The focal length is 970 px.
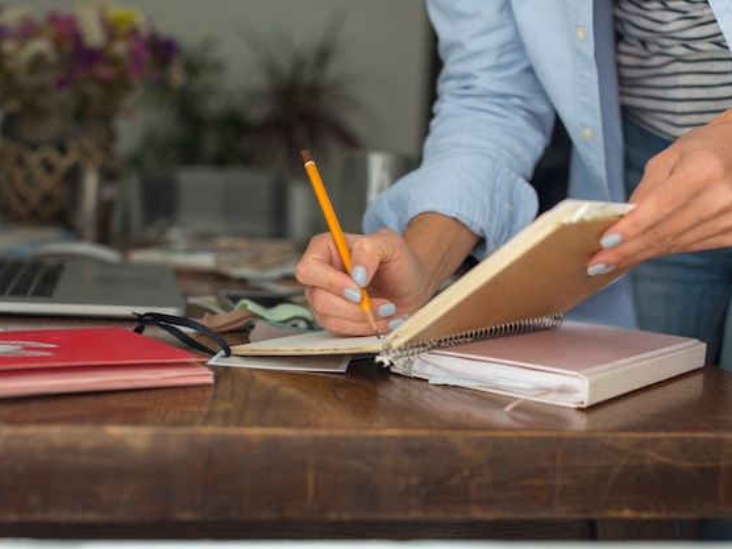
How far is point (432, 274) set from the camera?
915 millimetres

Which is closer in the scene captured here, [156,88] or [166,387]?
[166,387]

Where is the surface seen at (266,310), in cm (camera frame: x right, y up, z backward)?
(-10, -4, -95)

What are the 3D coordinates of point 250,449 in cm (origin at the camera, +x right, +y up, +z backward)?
(-6, -10, -53)

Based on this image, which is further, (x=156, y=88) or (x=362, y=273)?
(x=156, y=88)

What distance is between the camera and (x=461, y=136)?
108cm

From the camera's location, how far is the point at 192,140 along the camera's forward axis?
5.25 m

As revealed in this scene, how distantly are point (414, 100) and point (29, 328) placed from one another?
501cm

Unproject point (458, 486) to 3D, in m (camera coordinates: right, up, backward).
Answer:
(0.05, -0.12, -0.55)

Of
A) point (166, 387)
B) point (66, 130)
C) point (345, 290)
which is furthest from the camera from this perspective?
point (66, 130)

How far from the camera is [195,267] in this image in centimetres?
160

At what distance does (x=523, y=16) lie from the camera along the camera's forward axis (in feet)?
3.54

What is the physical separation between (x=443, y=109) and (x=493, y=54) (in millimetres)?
86

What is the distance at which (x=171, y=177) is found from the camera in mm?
3480

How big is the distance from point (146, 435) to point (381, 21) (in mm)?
5344

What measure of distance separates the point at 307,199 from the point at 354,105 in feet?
6.50

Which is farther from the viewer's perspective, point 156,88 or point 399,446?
point 156,88

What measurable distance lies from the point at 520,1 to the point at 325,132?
4.37m

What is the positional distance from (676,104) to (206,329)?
2.20ft

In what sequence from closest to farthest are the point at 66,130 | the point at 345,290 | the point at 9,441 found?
1. the point at 9,441
2. the point at 345,290
3. the point at 66,130

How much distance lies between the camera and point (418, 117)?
5.73m

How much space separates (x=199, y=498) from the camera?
0.53m

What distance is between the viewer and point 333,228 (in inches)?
31.3
